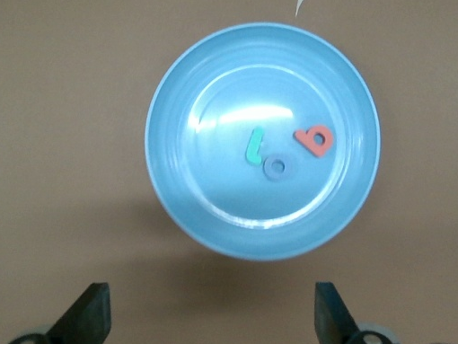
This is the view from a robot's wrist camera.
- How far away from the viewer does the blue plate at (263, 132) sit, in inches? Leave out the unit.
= 12.0
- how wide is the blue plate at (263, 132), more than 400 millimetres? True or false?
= False
